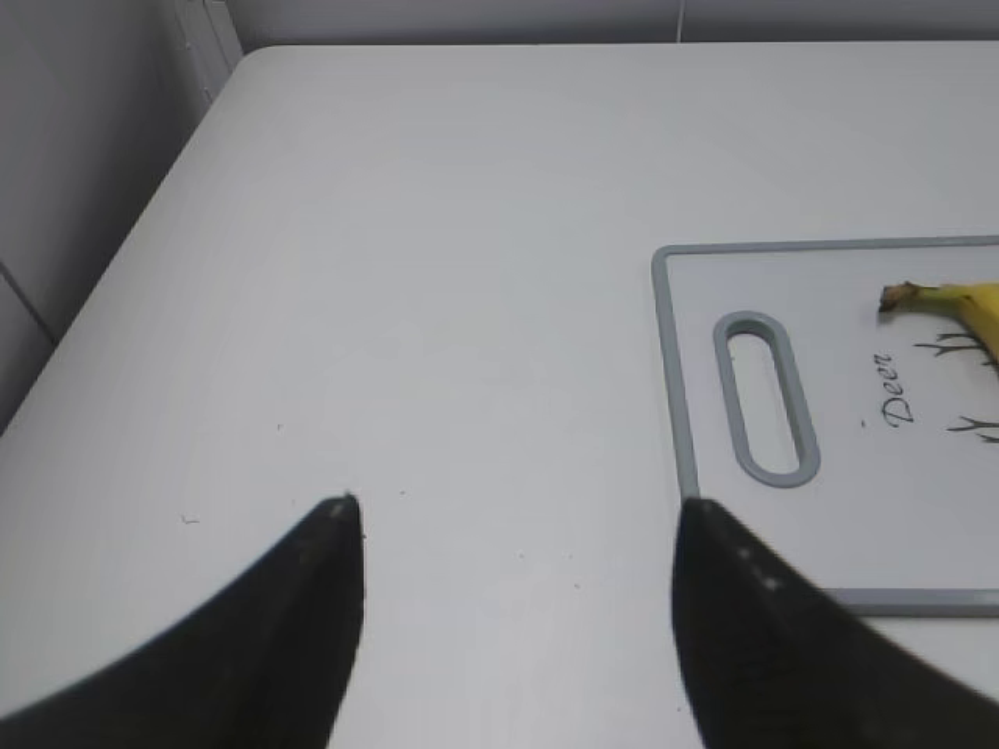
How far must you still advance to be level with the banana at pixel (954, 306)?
30.2 cm
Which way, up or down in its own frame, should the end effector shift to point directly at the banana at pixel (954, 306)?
down
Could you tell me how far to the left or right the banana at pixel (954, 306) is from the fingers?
right by 24.0 cm
